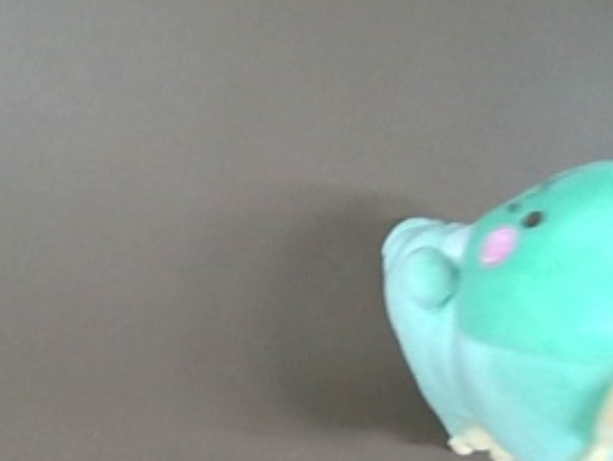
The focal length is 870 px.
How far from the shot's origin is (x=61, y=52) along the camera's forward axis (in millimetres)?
473

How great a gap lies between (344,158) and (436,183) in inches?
2.10

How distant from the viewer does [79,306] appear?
1.576 ft

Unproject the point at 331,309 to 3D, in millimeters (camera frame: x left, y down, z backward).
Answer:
(-13, 45, -496)

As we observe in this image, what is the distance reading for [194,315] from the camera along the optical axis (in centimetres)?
48.8

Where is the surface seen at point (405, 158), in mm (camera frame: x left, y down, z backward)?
(-53, -38, -497)

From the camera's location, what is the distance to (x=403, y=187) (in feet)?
1.632

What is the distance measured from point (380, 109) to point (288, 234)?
0.278 ft

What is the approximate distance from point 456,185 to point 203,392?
0.184m

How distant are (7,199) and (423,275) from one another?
232mm

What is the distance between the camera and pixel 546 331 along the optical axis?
33.3 centimetres

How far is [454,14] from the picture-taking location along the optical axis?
0.496 m

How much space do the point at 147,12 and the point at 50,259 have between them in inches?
5.65

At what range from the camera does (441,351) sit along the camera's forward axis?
1.341 feet

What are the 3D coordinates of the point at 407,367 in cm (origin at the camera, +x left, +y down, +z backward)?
(-5.8, 7.9, -50.3)

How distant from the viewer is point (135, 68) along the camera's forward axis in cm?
47.8

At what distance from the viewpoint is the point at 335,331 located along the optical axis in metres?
0.497

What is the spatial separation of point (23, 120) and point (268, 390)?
0.202 meters
